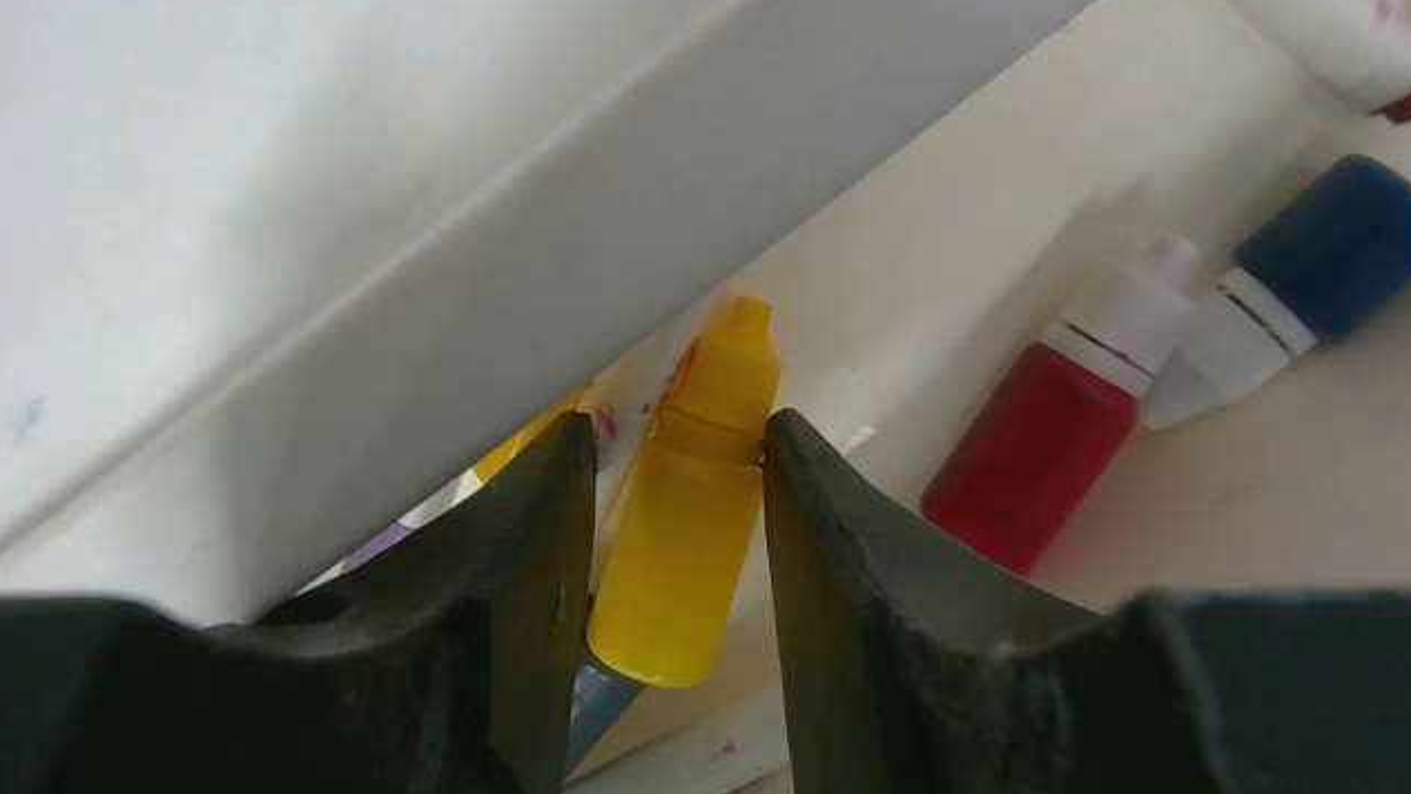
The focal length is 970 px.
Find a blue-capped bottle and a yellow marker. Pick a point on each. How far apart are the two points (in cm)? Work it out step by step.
Blue-capped bottle: at (1358, 235), depth ≈ 14.2 cm
Yellow marker: at (669, 581), depth ≈ 14.1 cm
Gap across the image ≈ 11.5 cm
Depth gap = 14.2 - 14.1 = 0.1 cm
Straight-line distance = sqrt(gap across the image^2 + depth gap^2) = sqrt(11.5^2 + 0.1^2) = 11.5 cm
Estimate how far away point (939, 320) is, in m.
0.162
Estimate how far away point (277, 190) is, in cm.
7.2
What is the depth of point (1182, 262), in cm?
15.1
